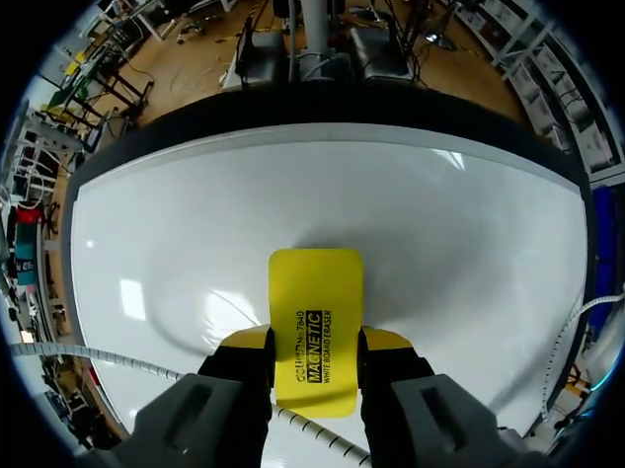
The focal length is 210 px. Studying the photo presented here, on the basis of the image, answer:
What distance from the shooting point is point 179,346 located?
13.5cm

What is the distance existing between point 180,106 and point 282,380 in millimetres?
1635

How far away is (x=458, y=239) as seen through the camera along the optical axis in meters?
0.13

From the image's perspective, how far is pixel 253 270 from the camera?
0.442 feet

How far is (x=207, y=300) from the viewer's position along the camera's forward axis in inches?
5.35

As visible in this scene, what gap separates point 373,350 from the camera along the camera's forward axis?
0.248ft

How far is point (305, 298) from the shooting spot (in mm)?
93

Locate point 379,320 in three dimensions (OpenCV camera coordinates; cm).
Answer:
(4.5, 5.8, 12.6)

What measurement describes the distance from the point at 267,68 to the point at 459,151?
84.2 centimetres

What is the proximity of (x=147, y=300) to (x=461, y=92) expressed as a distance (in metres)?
1.58

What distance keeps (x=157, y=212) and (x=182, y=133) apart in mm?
77

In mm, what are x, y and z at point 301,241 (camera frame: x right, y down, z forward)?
(-7, 5, 134)

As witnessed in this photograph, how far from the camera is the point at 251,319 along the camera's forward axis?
133 millimetres

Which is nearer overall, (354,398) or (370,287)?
(354,398)

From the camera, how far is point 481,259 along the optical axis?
0.12 m

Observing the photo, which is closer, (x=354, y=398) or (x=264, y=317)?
(x=354, y=398)

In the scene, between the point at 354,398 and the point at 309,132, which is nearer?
the point at 354,398

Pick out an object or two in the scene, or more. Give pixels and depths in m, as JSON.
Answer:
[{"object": "eraser", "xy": [317, 294], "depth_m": 0.093}, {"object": "whiteboard", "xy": [439, 224], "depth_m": 0.128}]
